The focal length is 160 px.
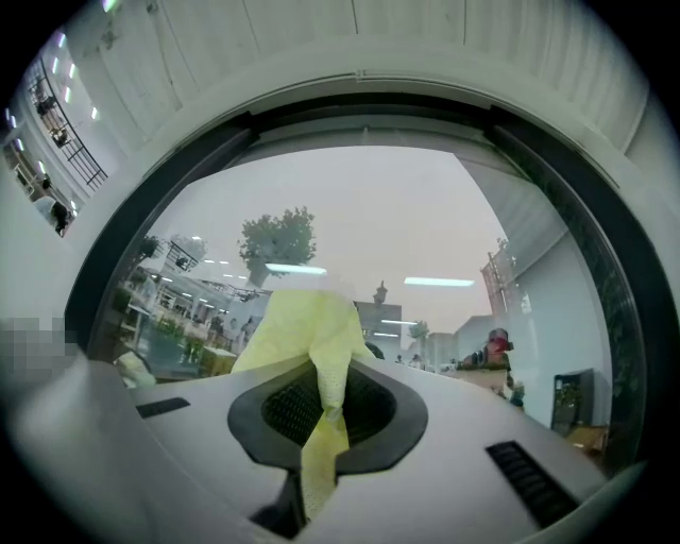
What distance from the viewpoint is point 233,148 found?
758 mm
